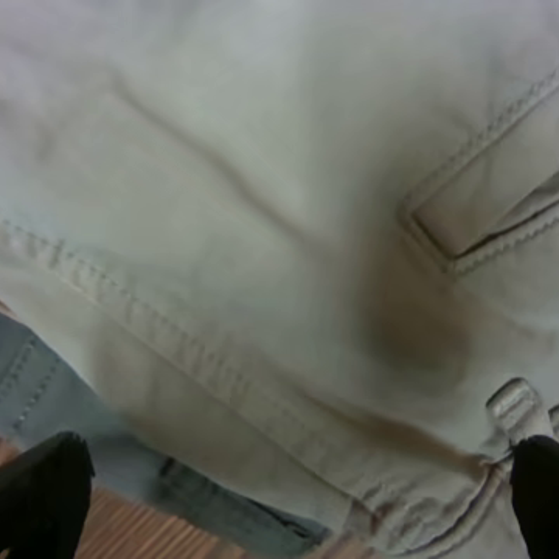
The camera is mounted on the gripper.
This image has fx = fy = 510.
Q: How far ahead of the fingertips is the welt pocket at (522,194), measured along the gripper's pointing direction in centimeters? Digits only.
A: 3.0
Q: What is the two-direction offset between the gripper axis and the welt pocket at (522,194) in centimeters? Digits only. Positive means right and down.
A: +4.6, -4.4
